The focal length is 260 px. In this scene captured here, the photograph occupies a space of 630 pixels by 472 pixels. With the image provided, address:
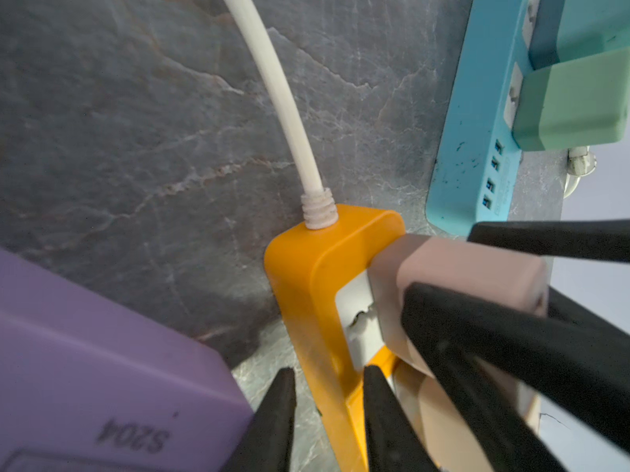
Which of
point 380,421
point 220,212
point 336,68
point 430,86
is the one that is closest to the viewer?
point 380,421

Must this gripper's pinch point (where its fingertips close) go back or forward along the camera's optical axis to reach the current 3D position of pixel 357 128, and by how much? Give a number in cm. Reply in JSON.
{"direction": "forward", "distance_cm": 3.0}

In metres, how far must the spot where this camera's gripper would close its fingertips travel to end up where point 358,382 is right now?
0.015

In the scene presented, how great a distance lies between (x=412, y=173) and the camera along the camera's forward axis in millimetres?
155

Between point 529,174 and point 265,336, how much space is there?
0.323m

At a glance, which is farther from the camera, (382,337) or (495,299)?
(382,337)

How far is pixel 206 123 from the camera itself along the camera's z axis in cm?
8.6

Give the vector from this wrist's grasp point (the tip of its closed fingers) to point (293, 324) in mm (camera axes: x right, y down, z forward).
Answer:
(-11, -17, 11)

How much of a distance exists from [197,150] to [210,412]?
0.230 ft

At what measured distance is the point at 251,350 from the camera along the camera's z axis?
0.350 ft

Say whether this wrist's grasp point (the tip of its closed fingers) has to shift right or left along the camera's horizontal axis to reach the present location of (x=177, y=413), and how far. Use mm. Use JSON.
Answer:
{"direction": "left", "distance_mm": 34}

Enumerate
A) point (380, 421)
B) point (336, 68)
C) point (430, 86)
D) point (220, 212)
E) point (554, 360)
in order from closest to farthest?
1. point (554, 360)
2. point (380, 421)
3. point (220, 212)
4. point (336, 68)
5. point (430, 86)

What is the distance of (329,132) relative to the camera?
4.54 inches

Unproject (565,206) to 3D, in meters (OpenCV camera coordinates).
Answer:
(0.401, -0.044, 0.410)

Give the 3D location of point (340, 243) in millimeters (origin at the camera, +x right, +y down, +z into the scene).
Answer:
(8, 2, 86)

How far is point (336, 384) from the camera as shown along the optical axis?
96 mm

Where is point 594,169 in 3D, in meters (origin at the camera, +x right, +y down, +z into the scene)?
(0.425, -0.095, 0.387)

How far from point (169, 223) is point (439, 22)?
0.586 ft

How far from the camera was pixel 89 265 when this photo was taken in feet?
0.243

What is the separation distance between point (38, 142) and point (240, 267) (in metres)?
0.061

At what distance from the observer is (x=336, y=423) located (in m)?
0.117

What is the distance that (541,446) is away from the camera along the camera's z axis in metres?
0.060

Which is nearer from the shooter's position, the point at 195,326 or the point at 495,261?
the point at 495,261

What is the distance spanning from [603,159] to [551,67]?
0.377m

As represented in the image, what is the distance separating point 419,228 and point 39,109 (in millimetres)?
168

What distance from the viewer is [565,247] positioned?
0.080 meters
